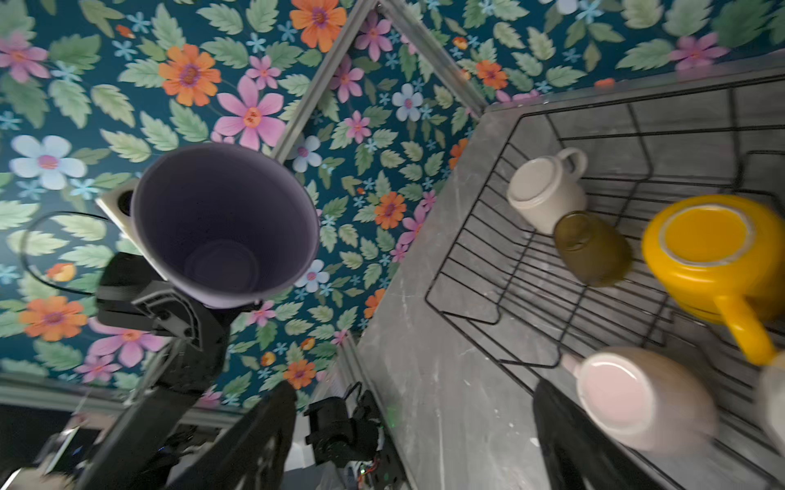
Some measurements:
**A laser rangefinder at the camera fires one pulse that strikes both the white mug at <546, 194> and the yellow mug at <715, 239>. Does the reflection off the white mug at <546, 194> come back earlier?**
no

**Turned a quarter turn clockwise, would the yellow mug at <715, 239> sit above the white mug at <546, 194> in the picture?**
no

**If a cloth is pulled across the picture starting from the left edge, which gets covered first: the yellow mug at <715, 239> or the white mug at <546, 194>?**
the white mug

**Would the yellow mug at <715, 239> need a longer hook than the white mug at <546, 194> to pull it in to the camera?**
no

